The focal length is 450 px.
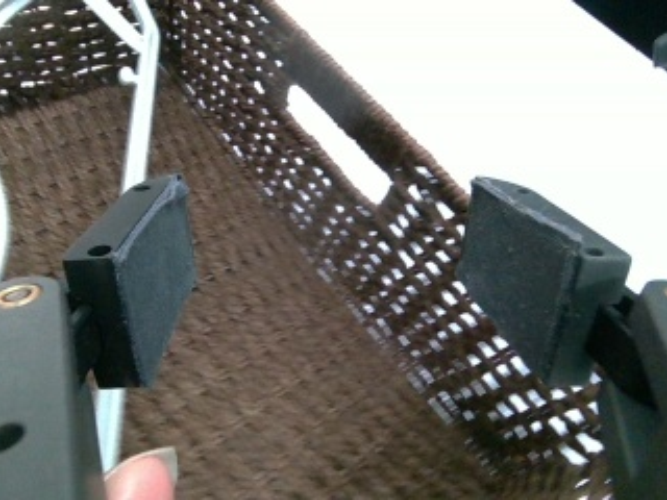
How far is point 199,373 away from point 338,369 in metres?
0.077

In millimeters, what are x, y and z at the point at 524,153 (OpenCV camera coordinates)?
(168, -86, 412)

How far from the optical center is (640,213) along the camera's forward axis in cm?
41.5

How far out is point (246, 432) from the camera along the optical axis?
226 mm

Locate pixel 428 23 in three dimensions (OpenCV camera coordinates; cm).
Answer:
(9.9, -23.7, 48.1)

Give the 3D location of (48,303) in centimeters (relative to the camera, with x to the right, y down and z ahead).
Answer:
(-4.6, 0.9, 6.9)

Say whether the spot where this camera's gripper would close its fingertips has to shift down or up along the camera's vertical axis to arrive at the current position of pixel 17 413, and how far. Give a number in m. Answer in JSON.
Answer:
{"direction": "down", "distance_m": 0.024}

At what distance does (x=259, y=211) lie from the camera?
296 mm

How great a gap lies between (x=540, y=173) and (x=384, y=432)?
273 mm

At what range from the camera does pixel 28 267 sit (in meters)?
0.233

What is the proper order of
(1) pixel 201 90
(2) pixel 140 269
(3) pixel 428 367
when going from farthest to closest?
(1) pixel 201 90, (3) pixel 428 367, (2) pixel 140 269

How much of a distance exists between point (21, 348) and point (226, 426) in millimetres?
181

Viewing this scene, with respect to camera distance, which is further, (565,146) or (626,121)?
(626,121)

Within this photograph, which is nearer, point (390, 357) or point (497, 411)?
point (497, 411)

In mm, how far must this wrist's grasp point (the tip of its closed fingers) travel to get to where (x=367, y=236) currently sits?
138

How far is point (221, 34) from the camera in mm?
267

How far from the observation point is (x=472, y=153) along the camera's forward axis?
391 mm

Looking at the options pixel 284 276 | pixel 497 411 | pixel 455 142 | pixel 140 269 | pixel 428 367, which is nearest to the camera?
pixel 140 269

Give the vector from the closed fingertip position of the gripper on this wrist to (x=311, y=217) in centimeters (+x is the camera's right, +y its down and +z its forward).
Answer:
(-1.1, -1.5, 16.9)

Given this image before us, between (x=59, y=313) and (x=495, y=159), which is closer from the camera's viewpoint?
(x=59, y=313)

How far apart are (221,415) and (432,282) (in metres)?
0.125

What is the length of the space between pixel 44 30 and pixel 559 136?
43.1 cm

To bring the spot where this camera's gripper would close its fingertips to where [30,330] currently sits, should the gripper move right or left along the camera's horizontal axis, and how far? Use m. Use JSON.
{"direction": "left", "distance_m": 0.042}

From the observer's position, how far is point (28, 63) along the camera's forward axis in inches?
10.93

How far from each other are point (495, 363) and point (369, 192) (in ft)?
0.332

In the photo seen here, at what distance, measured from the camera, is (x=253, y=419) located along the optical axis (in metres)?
0.230

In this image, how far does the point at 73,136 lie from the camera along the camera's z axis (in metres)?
0.284
